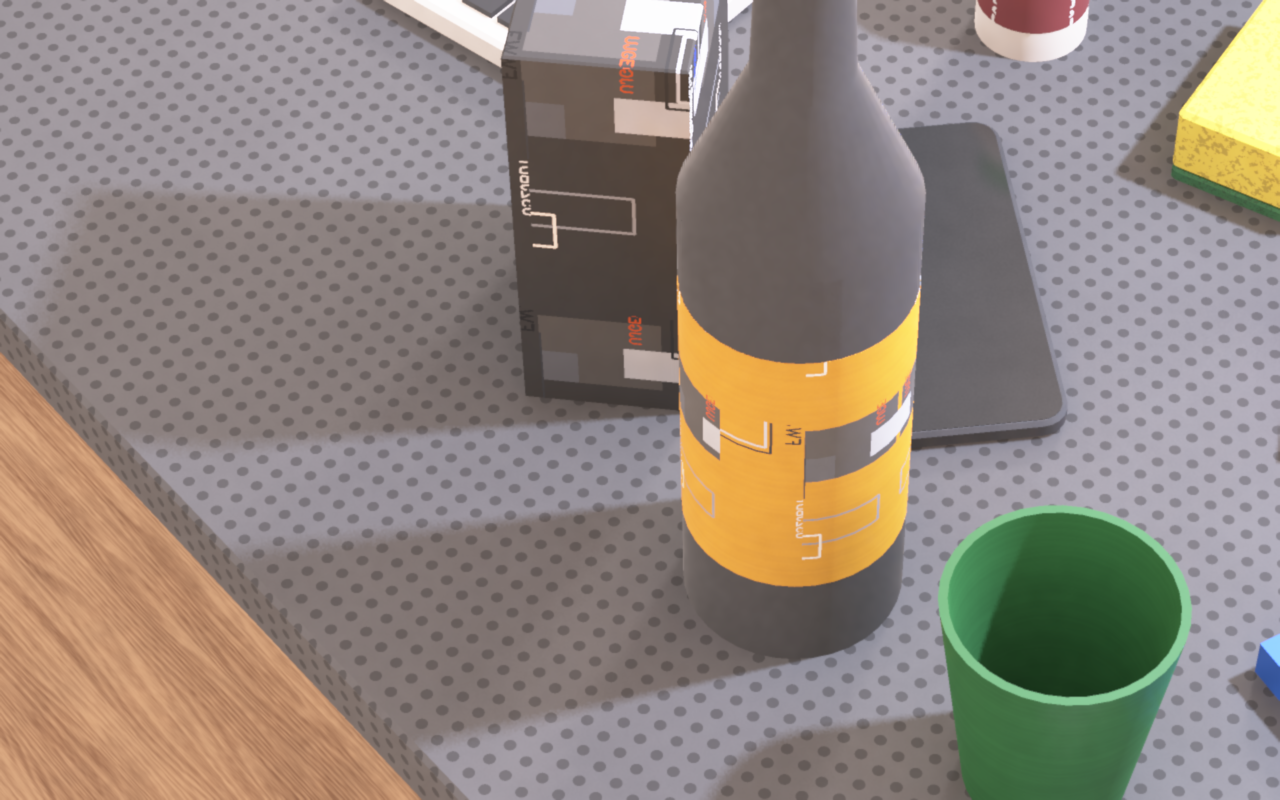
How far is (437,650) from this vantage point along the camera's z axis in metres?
1.118

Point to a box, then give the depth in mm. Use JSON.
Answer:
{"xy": [604, 185], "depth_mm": 1104}

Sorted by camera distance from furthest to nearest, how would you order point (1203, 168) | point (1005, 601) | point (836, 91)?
1. point (1203, 168)
2. point (1005, 601)
3. point (836, 91)

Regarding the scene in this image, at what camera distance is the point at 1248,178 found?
48.62 inches

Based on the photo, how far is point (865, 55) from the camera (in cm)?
130.8

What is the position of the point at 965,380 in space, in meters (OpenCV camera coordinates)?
(0.117, -0.007, 1.182)

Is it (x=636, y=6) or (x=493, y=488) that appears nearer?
(x=636, y=6)

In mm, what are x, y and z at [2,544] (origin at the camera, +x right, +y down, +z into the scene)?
(-461, 104, 2371)

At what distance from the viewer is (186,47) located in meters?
1.320

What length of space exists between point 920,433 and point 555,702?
169mm

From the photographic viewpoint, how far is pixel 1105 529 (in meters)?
1.036

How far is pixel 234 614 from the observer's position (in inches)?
91.49

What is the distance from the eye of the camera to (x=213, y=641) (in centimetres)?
230.9

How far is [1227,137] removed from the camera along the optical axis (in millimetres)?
1227

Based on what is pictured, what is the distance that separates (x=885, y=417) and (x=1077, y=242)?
0.755 ft

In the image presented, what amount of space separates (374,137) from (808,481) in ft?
1.038

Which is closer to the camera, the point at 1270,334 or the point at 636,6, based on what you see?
the point at 636,6

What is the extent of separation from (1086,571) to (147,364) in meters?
0.367
